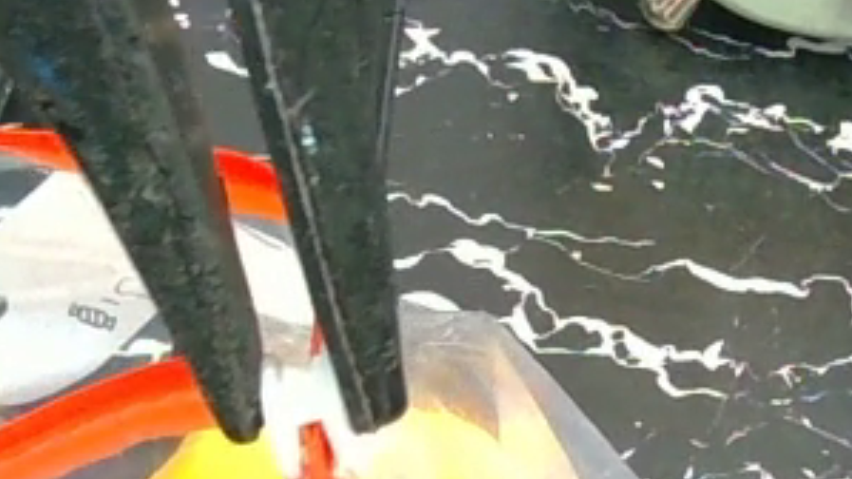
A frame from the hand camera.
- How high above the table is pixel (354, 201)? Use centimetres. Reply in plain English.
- Relative to the table, the height of pixel (354, 201) is 28 centimeters.
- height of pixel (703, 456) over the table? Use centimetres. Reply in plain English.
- Relative to the table, the height of pixel (703, 456) is 0 centimeters.
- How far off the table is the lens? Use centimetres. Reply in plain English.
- The lens's height over the table is 37 centimeters.
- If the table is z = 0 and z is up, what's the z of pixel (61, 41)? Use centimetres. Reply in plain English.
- Pixel (61, 41) is 29 centimeters above the table.
